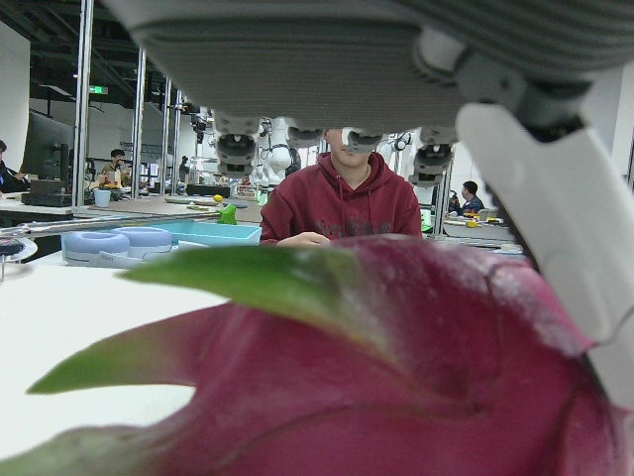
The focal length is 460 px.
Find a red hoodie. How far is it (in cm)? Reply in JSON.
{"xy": [313, 200], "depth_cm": 147.3}
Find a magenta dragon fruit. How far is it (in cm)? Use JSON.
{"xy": [383, 354], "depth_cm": 9.2}
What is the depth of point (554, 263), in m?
0.080
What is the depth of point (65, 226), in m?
0.632
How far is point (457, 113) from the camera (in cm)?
10.6
